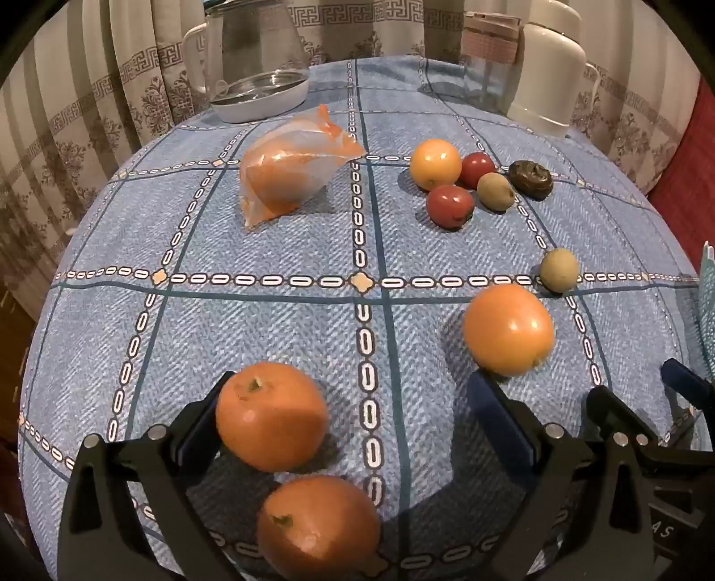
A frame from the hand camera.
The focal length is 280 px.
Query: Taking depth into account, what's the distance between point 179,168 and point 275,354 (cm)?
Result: 22.0
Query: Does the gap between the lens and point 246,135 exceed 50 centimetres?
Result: No
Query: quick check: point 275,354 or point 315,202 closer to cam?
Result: point 275,354
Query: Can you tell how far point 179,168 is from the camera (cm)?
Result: 20.7
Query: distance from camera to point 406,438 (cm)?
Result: 9.7
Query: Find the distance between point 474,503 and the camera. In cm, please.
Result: 7.7
